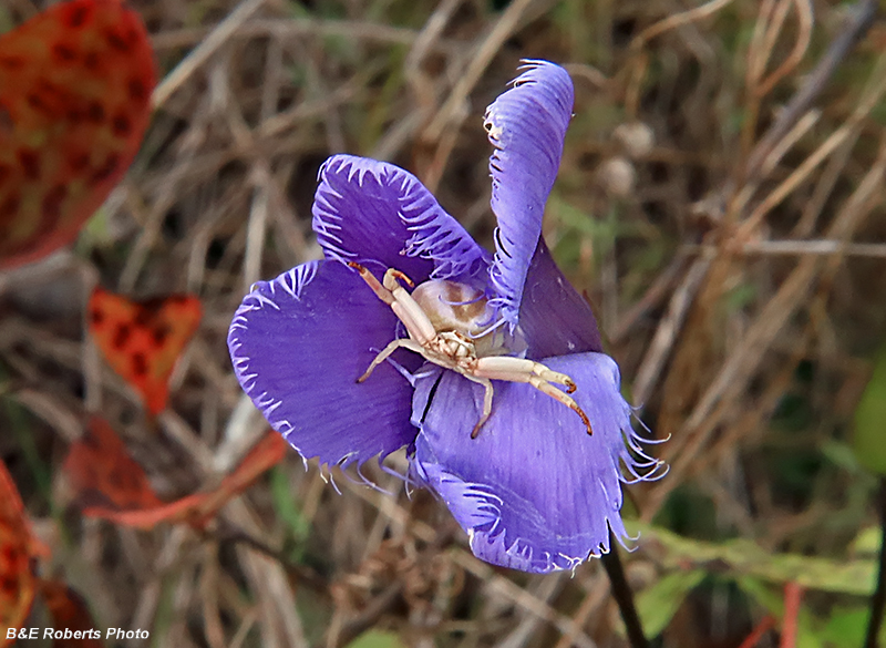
<question>Please work out how wide the spotted leaf at (143, 338) is.</question>
<answer>0.5 in</answer>
<question>So how far away from us is the purple petal at (524, 170) in this picture?
A) 2.2 in B) 3.9 in</question>
<answer>B</answer>
<question>Can you estimate how far the spotted leaf at (143, 338) is from the green leaf at (758, 562)?
A) 2.9 in B) 5.0 in</question>
<answer>A</answer>
<question>Not the length, the width: how wide is the orange leaf at (137, 491)?</question>
<answer>0.4 in</answer>
<question>Need to know the nearer one: the crab spider at (459, 339) or the green leaf at (758, 562).
A) the green leaf B) the crab spider</question>
<answer>B</answer>
